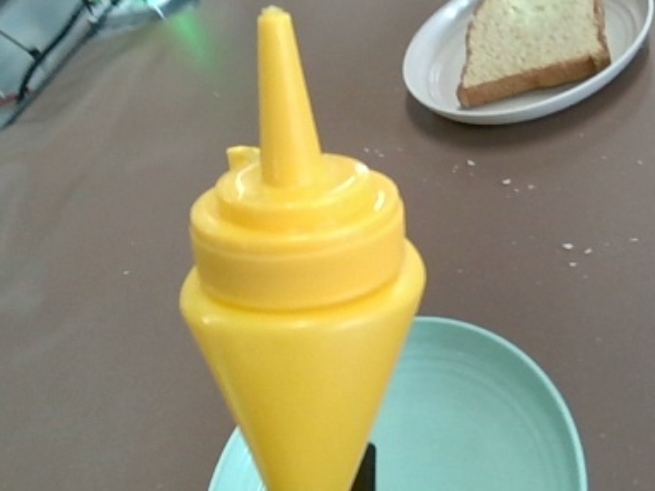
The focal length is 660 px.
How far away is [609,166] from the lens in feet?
1.368

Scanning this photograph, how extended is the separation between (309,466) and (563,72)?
1.398 ft

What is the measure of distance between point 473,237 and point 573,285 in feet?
0.259

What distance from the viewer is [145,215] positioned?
62.0cm

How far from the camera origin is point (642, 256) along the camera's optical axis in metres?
0.364

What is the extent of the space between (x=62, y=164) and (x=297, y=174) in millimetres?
729

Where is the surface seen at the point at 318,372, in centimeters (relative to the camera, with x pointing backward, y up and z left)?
(-10.8, -2.1, 0.1)

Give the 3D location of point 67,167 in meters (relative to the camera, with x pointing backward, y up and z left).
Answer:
(-0.757, 0.087, 0.289)

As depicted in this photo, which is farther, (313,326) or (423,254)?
(423,254)

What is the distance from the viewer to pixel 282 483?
0.389 ft

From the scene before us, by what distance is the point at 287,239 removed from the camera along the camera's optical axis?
0.104 metres

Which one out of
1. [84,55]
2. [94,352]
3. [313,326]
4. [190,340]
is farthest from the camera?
[84,55]

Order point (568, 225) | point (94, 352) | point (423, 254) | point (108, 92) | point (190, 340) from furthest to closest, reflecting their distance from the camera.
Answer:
point (108, 92)
point (94, 352)
point (190, 340)
point (423, 254)
point (568, 225)

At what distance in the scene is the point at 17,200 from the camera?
75.6 cm

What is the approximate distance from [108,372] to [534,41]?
40.8 centimetres

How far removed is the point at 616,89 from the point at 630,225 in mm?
131

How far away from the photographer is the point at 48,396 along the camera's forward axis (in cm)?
51.5

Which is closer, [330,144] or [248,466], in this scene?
[248,466]

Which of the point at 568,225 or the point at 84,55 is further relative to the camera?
the point at 84,55

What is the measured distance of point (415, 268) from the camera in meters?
0.116

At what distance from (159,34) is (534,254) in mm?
681

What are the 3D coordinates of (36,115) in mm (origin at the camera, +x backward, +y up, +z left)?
(-903, 174, 385)

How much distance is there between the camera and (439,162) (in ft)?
1.615
